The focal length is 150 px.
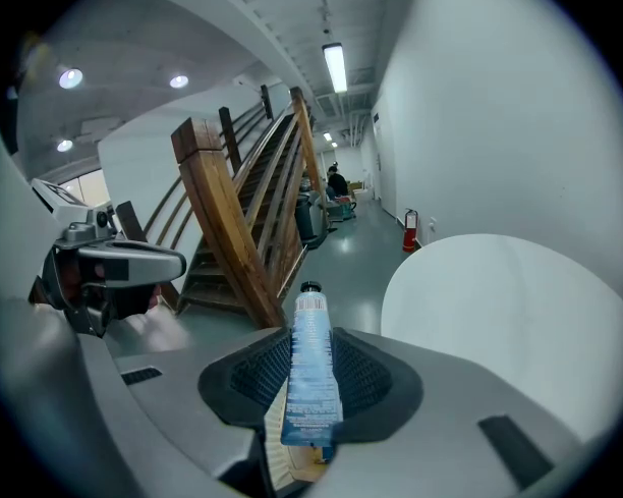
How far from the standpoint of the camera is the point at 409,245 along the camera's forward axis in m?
1.580

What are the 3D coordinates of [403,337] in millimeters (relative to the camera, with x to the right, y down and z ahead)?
(106, 101, 146)

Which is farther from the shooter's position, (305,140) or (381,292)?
(305,140)

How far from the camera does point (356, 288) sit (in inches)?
52.65

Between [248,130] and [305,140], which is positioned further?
[248,130]

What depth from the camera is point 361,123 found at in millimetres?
3707

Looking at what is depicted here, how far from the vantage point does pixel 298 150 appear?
2.157 meters

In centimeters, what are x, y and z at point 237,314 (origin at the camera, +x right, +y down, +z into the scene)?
(-69.6, 60.9, 130.4)

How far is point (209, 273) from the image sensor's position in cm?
154.5

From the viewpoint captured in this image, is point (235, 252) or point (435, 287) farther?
point (235, 252)

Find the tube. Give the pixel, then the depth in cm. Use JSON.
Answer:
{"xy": [312, 376], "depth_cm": 8.3}

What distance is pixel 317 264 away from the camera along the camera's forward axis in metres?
1.851

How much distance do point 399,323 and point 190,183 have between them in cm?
84.2

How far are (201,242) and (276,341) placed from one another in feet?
7.798

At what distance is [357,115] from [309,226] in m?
3.800

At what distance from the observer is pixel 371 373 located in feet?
0.199

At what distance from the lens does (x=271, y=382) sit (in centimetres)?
7.2

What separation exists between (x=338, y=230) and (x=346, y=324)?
6.230 feet
